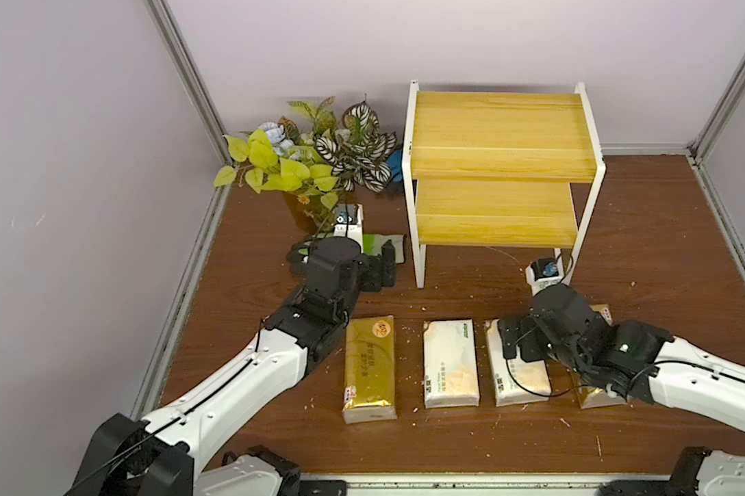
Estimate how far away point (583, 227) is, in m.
0.82
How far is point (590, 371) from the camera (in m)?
0.59
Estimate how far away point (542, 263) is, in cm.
73.1
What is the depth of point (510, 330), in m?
0.73
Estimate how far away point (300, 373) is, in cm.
58.6
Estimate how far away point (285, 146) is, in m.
0.95
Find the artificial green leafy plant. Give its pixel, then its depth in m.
(316, 150), 0.849 m
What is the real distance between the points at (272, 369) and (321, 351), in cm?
7.8
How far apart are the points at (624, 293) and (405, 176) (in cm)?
53.2
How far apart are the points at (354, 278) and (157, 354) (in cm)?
57.0
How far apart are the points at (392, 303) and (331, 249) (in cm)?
36.0
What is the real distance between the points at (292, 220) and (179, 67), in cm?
39.9
